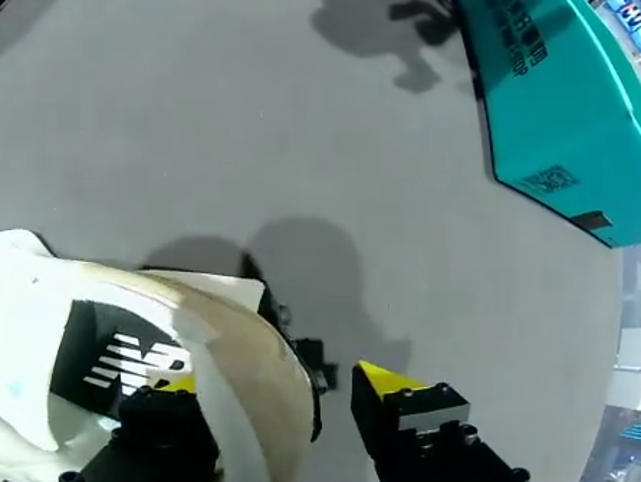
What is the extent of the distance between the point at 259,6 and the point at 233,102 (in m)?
0.114

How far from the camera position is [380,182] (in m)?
0.197

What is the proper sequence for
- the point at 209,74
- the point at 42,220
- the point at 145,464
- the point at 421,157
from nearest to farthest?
the point at 145,464
the point at 42,220
the point at 209,74
the point at 421,157

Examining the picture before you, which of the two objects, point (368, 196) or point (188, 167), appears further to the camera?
point (368, 196)

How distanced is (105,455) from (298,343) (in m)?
0.127

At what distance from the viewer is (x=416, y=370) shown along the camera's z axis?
18.2cm

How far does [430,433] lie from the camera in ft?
0.228

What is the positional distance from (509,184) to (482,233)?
6.1cm

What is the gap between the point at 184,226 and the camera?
0.160m

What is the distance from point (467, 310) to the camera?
0.200 metres

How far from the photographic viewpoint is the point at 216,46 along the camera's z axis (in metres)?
0.185

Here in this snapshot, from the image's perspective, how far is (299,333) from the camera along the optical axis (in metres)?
0.167

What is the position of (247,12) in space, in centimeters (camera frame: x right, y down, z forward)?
(-5.5, -19.4, 19.8)

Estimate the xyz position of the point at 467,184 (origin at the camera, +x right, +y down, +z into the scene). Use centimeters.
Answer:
(11.7, -4.5, 21.8)

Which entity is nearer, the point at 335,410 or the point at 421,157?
the point at 335,410

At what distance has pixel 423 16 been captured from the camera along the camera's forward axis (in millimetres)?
254

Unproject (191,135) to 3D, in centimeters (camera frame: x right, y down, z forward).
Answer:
(-7.8, -6.6, 17.0)

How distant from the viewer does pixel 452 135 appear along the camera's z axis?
224 millimetres

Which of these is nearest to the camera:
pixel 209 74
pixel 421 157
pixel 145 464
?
pixel 145 464

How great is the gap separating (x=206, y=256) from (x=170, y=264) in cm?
2.1

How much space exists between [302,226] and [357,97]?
108 millimetres

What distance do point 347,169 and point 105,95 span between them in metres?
0.179

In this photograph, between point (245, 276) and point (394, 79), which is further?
point (394, 79)
